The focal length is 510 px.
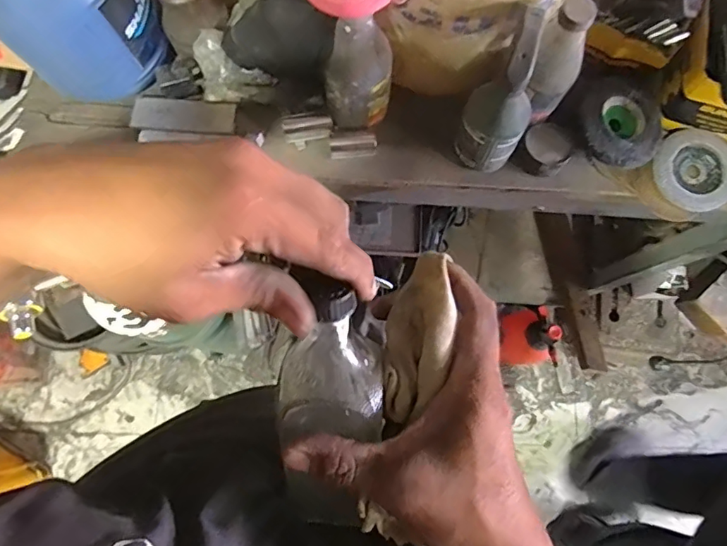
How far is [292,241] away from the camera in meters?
0.23

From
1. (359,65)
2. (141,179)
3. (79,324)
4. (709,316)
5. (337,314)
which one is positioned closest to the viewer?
(141,179)

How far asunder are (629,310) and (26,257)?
147.7 cm

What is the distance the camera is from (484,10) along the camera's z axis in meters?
0.43

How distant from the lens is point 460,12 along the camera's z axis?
1.432ft

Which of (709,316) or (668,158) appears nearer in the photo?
(668,158)

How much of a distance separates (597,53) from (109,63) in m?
0.49

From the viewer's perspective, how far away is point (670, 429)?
1.46 m

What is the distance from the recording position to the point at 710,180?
1.795 feet

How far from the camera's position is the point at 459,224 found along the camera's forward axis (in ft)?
3.73

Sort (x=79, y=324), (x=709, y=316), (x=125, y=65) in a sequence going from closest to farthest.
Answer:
1. (x=125, y=65)
2. (x=709, y=316)
3. (x=79, y=324)

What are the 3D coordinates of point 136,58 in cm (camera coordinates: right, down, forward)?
(-22.9, -21.7, 52.2)

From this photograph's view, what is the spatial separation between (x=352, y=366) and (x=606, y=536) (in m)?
1.29

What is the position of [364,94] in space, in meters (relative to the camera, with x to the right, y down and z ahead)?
(0.001, -0.169, 0.485)

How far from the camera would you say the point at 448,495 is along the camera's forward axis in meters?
0.27

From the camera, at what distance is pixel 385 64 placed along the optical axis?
1.530 feet

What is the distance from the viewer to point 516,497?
284 millimetres

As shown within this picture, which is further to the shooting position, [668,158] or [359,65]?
[668,158]

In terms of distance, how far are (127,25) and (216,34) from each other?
8.3 cm

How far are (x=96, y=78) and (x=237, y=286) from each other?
0.39m

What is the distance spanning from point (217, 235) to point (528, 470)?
4.759ft

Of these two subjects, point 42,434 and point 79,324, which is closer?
point 79,324

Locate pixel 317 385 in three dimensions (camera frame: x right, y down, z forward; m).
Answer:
(-0.025, 0.062, 0.286)
